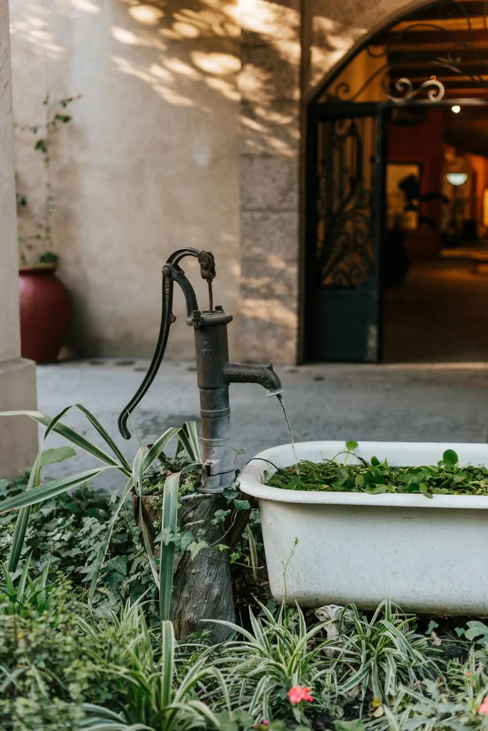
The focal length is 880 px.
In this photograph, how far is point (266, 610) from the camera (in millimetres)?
2611

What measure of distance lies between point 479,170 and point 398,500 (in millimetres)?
28992

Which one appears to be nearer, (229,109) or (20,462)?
(20,462)

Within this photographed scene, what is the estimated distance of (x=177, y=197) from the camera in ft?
24.5

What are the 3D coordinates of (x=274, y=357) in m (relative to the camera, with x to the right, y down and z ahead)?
(0.25, -0.07, 7.34)

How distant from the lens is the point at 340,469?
2918 millimetres

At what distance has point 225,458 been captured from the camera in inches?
110

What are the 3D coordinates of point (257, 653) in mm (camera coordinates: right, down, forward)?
(39, 809, 2473)

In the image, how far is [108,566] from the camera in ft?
9.47

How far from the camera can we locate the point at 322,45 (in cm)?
680

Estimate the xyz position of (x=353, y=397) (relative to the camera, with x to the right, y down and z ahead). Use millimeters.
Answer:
(773, 227, 6207)

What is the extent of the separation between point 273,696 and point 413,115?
49.2 feet

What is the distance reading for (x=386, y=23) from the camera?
6.66 metres

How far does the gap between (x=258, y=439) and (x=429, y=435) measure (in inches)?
39.6

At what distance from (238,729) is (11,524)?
137cm

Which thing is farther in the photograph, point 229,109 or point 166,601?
point 229,109

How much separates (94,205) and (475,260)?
38.0 feet

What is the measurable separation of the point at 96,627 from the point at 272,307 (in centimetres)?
486

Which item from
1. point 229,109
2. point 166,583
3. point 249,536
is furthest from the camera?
point 229,109

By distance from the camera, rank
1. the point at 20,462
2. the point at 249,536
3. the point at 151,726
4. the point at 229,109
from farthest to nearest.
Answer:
1. the point at 229,109
2. the point at 20,462
3. the point at 249,536
4. the point at 151,726

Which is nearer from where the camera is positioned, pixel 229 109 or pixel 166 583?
pixel 166 583

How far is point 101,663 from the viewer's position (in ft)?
7.25

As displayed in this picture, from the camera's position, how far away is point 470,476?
112 inches
